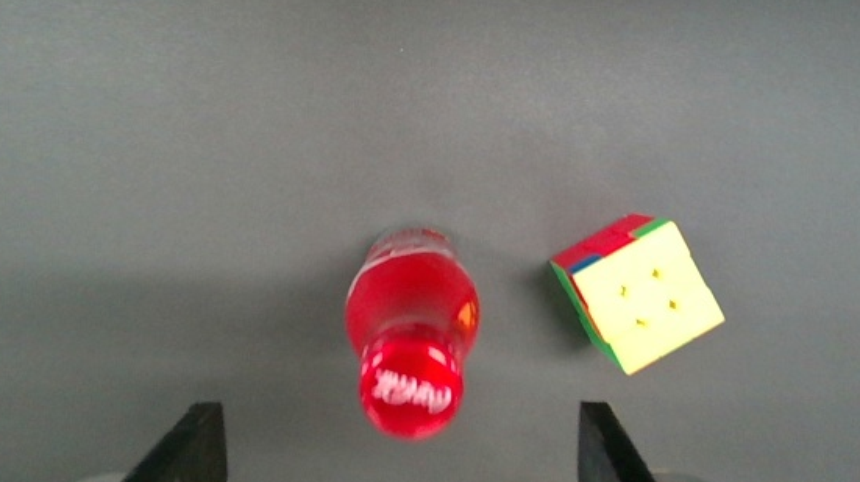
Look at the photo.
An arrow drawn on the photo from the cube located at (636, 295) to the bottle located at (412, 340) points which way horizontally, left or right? left
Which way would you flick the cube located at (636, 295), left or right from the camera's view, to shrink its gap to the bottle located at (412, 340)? left
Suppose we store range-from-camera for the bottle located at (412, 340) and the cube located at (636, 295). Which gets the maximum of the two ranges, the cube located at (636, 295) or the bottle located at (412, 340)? the cube
